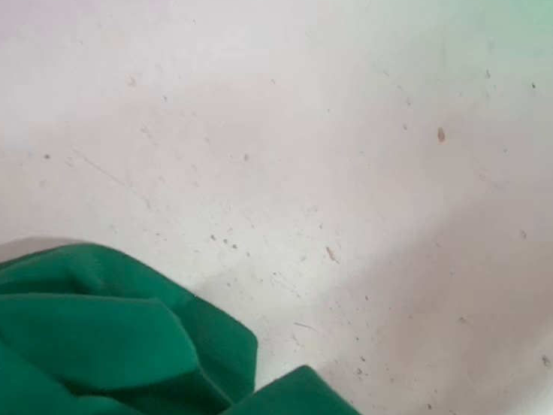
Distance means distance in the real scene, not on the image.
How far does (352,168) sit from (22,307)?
0.601ft

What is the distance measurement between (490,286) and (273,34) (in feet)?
0.58

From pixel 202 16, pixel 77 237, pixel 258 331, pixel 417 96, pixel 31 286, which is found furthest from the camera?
pixel 417 96

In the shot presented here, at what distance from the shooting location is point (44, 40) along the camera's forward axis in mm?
213

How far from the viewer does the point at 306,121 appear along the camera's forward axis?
27.5 cm

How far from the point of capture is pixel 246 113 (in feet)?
0.84

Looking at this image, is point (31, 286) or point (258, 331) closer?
point (31, 286)

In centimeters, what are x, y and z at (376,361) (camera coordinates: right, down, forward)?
(4.7, 7.2, 25.6)

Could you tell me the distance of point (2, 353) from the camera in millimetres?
144

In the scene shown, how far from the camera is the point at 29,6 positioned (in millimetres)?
214

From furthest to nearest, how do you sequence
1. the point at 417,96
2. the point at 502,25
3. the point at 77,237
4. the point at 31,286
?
the point at 502,25, the point at 417,96, the point at 77,237, the point at 31,286

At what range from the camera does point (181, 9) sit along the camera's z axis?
0.838 ft

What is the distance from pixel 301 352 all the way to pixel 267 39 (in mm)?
150

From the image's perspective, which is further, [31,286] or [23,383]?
[31,286]

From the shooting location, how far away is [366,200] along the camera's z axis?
0.28m

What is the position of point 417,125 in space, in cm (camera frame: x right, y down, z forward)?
(7.6, -4.1, 31.6)

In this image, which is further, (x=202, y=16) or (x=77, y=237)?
(x=202, y=16)

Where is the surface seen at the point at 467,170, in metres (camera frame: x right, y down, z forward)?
(0.107, -0.018, 0.327)

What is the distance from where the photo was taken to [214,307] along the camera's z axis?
0.21 meters

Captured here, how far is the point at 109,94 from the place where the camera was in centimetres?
22.2

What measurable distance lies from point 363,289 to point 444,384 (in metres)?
0.06

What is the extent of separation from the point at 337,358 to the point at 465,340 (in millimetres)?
83

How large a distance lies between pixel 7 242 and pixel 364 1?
0.24 meters
